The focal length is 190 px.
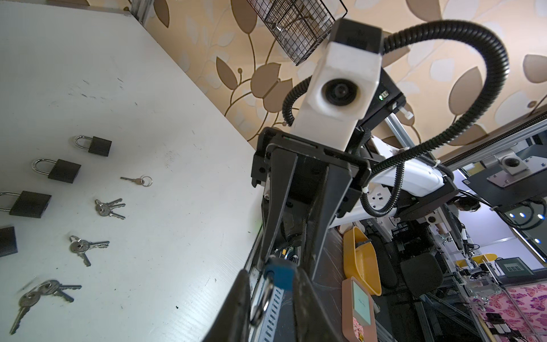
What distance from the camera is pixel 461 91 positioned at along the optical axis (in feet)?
1.72

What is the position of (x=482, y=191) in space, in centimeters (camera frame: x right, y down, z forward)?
(64.0, 5.8, 58.0)

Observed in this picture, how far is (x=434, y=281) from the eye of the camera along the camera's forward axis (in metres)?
2.09

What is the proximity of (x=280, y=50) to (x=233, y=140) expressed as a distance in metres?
0.31

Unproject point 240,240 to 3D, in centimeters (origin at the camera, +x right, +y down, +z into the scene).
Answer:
(-8.3, 16.6, 48.5)

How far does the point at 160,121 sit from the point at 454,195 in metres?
0.67

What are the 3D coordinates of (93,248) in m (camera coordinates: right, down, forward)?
(-0.280, 0.113, 0.295)

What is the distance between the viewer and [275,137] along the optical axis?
0.17 m

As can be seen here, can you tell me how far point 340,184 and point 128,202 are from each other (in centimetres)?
38.9

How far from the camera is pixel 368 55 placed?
3.92 inches

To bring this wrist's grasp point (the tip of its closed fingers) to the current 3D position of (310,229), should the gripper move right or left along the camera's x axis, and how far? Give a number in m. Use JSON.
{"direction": "right", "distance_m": 0.026}

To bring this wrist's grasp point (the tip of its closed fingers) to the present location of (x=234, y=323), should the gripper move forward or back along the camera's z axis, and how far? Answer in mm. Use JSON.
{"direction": "back", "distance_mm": 32}

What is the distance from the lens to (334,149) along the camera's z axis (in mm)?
168

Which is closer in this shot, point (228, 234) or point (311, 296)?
point (311, 296)

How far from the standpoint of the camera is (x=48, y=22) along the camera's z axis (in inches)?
16.29

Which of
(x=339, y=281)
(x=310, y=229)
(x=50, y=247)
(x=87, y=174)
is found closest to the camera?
(x=310, y=229)

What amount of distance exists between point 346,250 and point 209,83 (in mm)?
821

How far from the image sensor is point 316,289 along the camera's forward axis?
23.02 inches

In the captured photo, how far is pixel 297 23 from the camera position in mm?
521

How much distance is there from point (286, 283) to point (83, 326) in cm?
32.7

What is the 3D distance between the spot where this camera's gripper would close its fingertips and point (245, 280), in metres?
0.02

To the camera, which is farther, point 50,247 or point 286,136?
point 50,247

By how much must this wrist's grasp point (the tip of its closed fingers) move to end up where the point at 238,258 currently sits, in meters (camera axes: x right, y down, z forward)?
(-0.084, 0.147, 0.363)

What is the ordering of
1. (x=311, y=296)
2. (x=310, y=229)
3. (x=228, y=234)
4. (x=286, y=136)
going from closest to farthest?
(x=311, y=296)
(x=310, y=229)
(x=286, y=136)
(x=228, y=234)

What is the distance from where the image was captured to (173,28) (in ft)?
2.16

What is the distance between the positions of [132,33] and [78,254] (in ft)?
1.94

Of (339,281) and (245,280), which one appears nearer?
(245,280)
